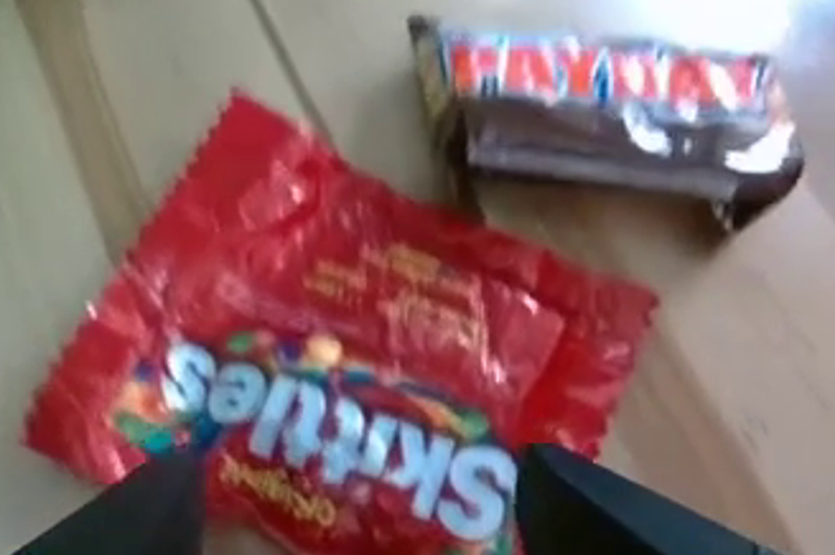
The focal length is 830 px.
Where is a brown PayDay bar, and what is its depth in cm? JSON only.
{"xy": [614, 110], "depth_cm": 13.8}
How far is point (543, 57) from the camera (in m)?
0.142
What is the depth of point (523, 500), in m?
0.108
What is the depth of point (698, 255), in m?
0.153
